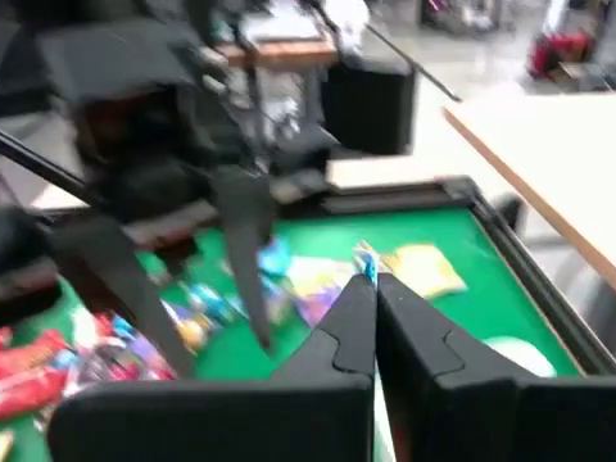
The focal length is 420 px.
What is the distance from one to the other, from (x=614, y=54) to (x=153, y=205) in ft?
14.558

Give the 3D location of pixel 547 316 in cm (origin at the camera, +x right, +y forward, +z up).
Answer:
(25.7, 43.2, -9.2)

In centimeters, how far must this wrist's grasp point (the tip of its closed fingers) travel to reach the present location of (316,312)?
34.9

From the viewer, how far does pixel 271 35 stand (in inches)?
71.42

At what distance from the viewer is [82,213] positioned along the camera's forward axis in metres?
0.186

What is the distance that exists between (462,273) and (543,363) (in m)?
0.209

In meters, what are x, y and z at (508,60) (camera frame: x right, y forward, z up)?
(2.019, 4.056, 1.707)

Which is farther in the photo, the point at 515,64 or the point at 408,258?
the point at 515,64

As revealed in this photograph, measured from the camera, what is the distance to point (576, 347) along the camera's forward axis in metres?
0.389

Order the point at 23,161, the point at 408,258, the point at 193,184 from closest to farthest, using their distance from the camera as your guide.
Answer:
1. the point at 193,184
2. the point at 408,258
3. the point at 23,161

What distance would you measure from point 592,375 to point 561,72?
4024 mm

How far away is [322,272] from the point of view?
20.31 inches

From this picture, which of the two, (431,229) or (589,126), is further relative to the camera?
(589,126)

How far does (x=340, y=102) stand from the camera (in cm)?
245.5

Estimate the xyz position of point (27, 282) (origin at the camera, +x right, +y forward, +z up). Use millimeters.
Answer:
(-122, 188, -23)

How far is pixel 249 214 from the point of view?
0.644ft

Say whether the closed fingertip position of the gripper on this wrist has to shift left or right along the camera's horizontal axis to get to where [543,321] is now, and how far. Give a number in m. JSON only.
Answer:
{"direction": "right", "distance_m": 0.234}

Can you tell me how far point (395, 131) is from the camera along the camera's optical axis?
7.933ft

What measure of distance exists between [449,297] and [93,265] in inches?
15.48

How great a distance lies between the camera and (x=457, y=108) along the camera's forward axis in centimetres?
93.4

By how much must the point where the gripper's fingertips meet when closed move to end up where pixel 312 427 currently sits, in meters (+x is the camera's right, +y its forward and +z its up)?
(-0.016, -0.074, 0.002)

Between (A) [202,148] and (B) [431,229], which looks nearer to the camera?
(A) [202,148]

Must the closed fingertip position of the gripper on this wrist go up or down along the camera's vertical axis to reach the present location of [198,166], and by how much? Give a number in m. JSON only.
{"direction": "up", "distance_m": 0.050}

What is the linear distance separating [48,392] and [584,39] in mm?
4363

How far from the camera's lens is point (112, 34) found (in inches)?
6.67

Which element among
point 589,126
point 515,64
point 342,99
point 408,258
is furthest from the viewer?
point 515,64

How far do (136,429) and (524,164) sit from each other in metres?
0.753
